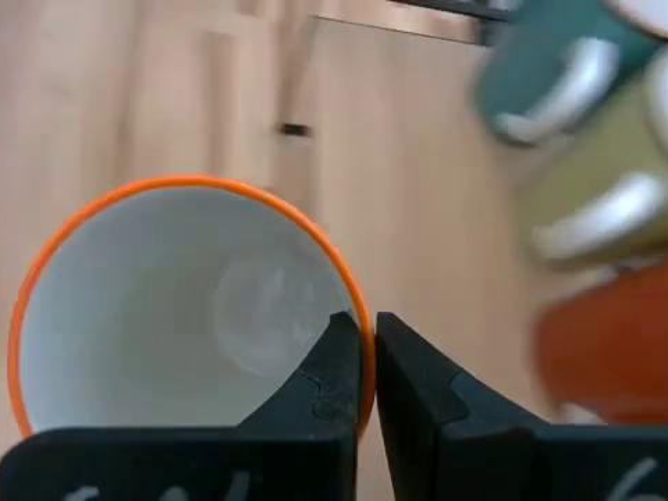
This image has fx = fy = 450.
Checking: how far is point 400,387 from my camera right now in millimeters? Answer: 79
Checking: how far is point 196,105 from my camera right now in millimeters? Answer: 447
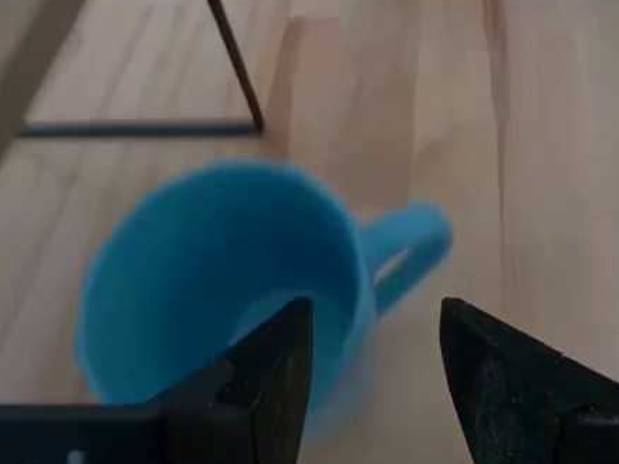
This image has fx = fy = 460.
Checking: how far is point 315,271 from my camera right now in millimeters? Answer: 205
Checking: how far is point 582,126 from my camera right now in millimeters? Answer: 238
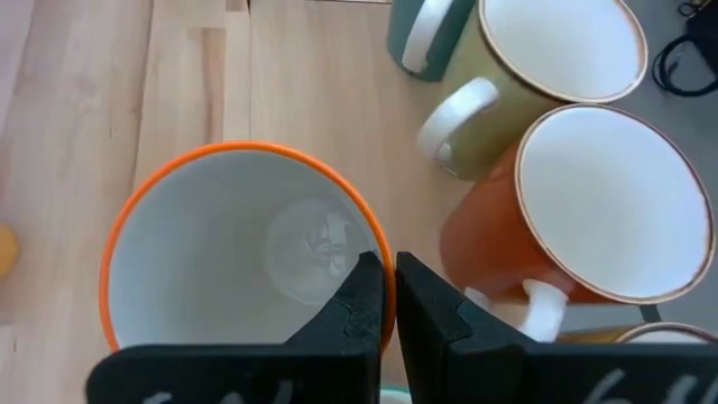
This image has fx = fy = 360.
Checking: how far is point 480,359 from my camera right now in millimeters? Answer: 50
Checking: how far is point 106,158 from my camera right now in millimeters? Answer: 408
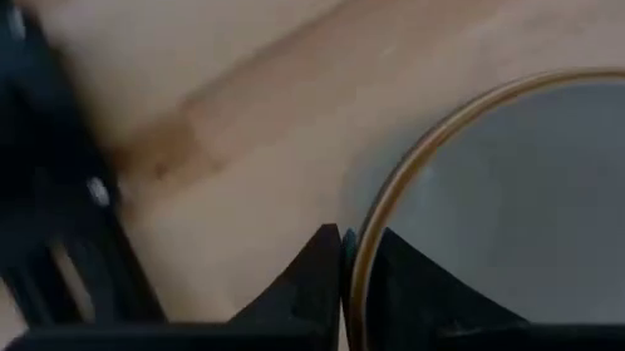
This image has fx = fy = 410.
Checking: how far is point 96,45 from my camera right now in millimeters? Answer: 244
Checking: how far is point 4,104 from my camera right now in millimeters? Answer: 230
